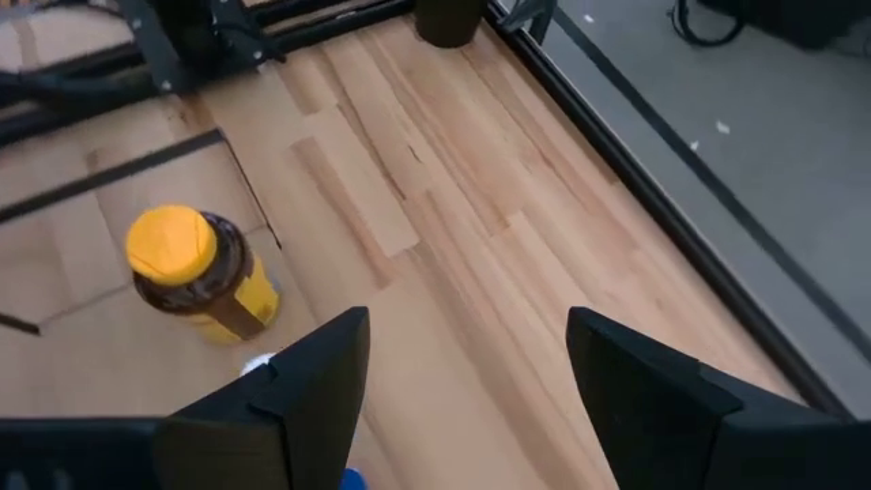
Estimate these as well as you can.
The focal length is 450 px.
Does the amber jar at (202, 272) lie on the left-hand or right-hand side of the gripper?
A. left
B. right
A
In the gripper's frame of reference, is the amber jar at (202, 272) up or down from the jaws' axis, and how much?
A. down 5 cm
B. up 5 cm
A
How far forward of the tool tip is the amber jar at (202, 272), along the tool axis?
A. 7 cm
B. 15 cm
B
